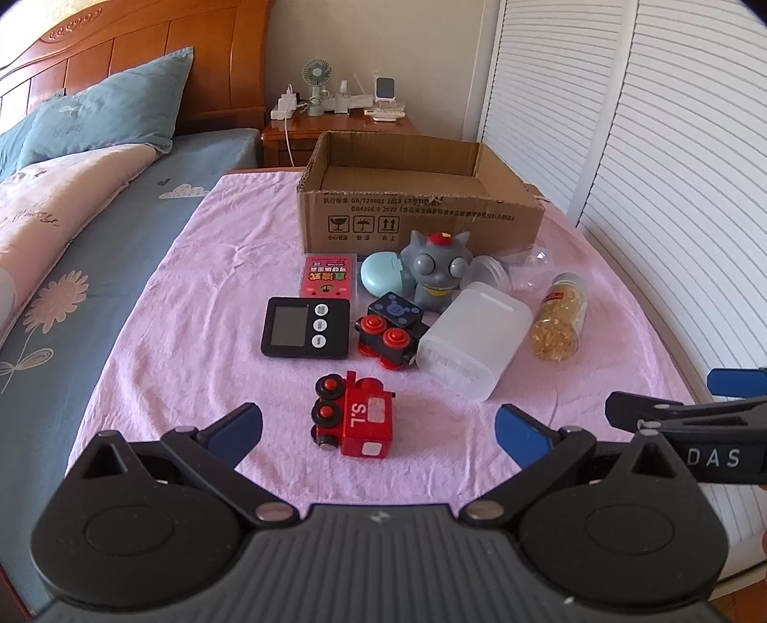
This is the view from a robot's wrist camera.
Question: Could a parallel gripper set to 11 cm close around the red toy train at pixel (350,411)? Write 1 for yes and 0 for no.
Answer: 1

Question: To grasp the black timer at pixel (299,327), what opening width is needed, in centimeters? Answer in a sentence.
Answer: A grasp on the black timer at pixel (299,327) requires a jaw opening of about 6.9 cm.

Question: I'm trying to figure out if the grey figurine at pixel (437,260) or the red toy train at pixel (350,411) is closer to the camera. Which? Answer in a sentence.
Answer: For the grey figurine at pixel (437,260) versus the red toy train at pixel (350,411), closer to the camera is the red toy train.

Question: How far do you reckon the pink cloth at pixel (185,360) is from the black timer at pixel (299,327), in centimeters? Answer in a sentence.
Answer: Between the pink cloth at pixel (185,360) and the black timer at pixel (299,327), the distance is 10.1 cm.

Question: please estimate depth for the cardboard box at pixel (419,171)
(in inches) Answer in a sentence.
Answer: The camera sees the cardboard box at pixel (419,171) at a depth of 21.1 in.

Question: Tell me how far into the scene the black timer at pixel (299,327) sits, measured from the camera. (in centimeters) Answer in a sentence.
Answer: From the viewpoint of this photo, the black timer at pixel (299,327) is 27.9 cm away.

